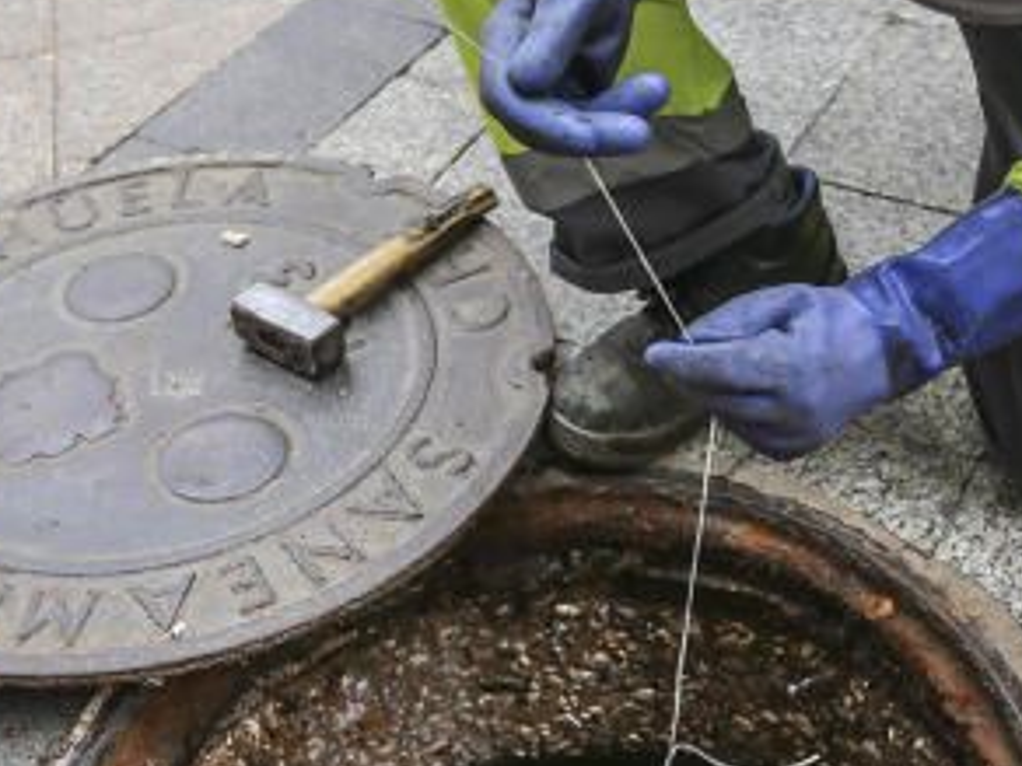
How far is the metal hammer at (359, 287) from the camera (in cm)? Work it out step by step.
Edges: (230, 320), (498, 202)
True size across the line of sight: about 40.5 cm
Apparent size = sqrt((498 - 230)^2 + (320 - 202)^2) = 293 px
Focal length: about 1890 px
Distance from the camera = focal length * true size / apparent size = 1890 * 40.5 / 293 = 261.2 cm
